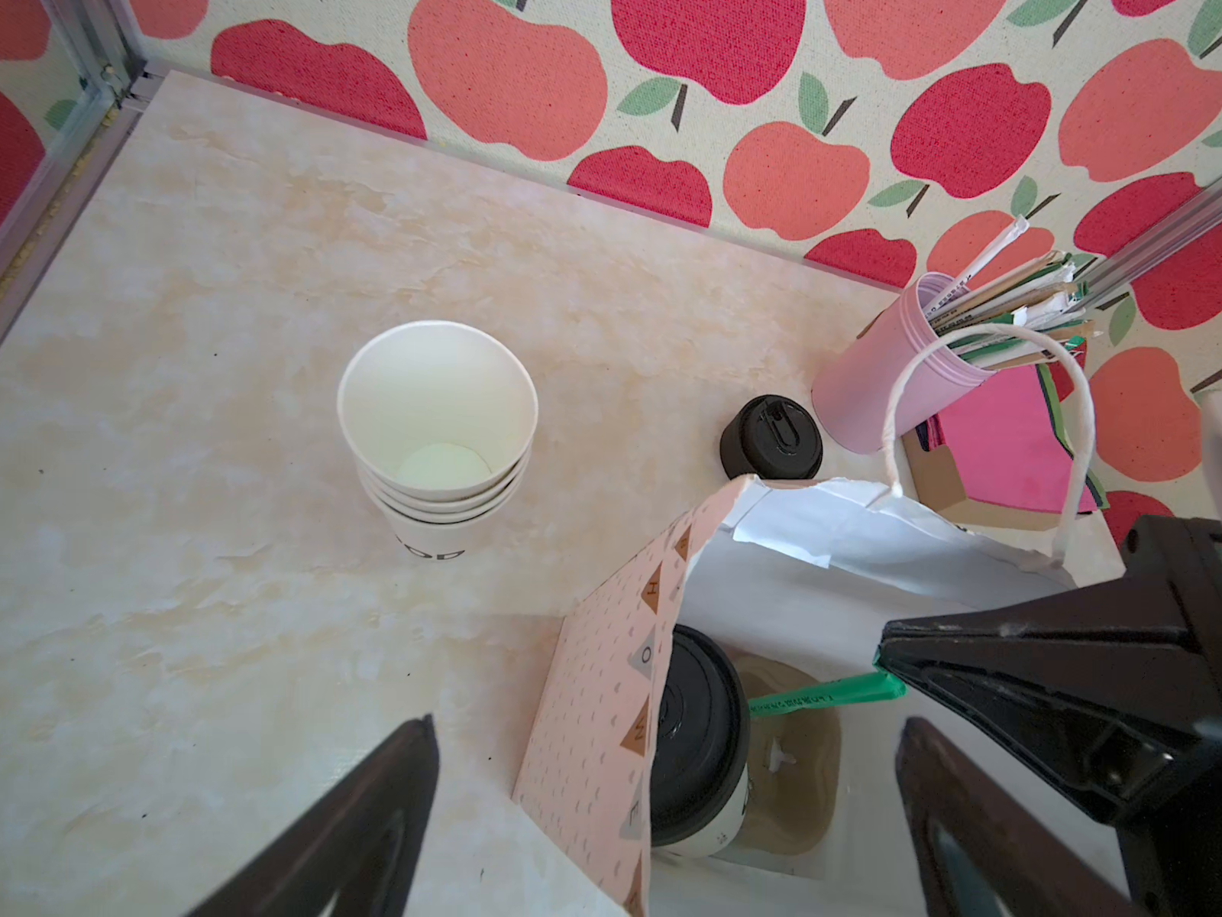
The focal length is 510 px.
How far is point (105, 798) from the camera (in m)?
0.258
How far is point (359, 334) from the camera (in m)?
0.411
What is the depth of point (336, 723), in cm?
30.4
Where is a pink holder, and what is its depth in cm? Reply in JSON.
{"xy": [852, 387], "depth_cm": 50.8}
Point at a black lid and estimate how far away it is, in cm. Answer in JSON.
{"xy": [771, 444], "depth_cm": 44.9}
